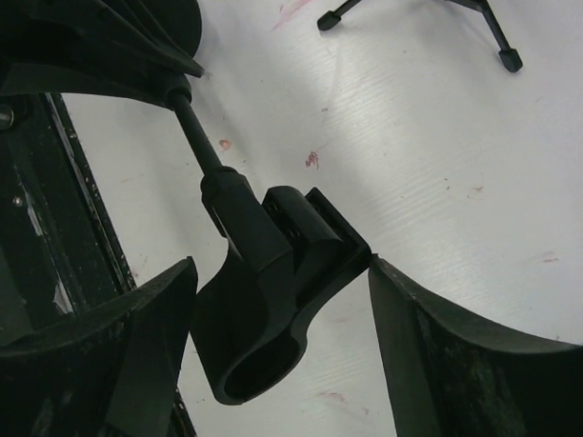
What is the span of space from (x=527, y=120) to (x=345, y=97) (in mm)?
161

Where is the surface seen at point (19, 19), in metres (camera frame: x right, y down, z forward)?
(-0.133, -0.097, 0.183)

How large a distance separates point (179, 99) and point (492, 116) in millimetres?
265

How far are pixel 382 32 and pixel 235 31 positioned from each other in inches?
5.80

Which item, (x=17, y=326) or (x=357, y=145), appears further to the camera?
(x=17, y=326)

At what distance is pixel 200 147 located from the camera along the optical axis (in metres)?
0.213

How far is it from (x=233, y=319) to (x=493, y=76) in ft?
1.031

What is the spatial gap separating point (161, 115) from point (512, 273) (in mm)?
379

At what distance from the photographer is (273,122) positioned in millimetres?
373

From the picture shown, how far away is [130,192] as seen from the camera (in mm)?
412

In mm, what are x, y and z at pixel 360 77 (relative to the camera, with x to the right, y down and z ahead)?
(66, -134, 352)

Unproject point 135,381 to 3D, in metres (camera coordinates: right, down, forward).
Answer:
(-0.039, 0.041, 0.095)

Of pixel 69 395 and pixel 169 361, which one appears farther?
pixel 169 361

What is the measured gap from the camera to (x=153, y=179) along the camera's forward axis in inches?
15.96

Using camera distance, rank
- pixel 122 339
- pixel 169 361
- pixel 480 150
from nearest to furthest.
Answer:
pixel 122 339 < pixel 169 361 < pixel 480 150

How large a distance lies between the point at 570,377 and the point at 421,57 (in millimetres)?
350

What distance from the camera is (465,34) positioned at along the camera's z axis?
0.330m

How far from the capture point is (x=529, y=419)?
5.2cm

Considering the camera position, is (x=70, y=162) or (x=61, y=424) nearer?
(x=61, y=424)

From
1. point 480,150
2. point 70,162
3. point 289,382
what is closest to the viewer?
point 480,150

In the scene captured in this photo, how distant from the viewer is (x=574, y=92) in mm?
311

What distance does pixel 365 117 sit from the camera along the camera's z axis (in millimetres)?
352

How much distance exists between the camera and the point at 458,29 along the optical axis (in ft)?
1.087
